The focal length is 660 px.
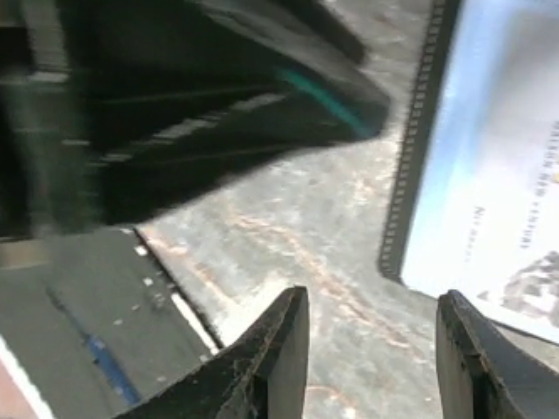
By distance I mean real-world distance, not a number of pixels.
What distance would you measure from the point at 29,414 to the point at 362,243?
0.228 m

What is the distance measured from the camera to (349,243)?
0.237 meters

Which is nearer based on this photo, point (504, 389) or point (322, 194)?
point (504, 389)

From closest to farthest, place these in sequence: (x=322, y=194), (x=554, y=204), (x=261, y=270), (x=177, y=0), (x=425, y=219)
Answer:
(x=177, y=0), (x=554, y=204), (x=425, y=219), (x=322, y=194), (x=261, y=270)

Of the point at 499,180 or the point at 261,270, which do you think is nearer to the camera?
the point at 499,180

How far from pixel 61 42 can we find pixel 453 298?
0.086 meters

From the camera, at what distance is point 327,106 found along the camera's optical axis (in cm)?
16.1

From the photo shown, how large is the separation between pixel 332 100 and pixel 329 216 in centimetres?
8.5

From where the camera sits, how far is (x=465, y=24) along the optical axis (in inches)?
7.67

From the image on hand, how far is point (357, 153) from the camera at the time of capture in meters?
0.230

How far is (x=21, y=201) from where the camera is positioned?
0.137 m

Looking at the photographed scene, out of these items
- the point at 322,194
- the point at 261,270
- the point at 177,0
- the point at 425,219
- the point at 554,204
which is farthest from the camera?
the point at 261,270

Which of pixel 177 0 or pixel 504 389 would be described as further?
pixel 177 0

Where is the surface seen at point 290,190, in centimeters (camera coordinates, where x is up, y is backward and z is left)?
(0.7, -24.9, -0.5)

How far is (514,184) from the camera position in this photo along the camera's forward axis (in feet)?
0.627

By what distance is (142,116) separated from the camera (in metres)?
0.145

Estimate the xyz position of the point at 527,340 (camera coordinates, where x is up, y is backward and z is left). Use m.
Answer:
(-0.042, -0.203, -0.080)

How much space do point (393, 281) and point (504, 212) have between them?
5.1cm

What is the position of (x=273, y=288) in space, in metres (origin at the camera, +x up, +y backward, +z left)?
(-0.031, -0.261, 0.002)

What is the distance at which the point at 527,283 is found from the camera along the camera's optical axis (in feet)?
0.638

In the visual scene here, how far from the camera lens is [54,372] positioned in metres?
0.345

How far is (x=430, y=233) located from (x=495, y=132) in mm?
41

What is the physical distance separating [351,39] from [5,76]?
0.092 metres
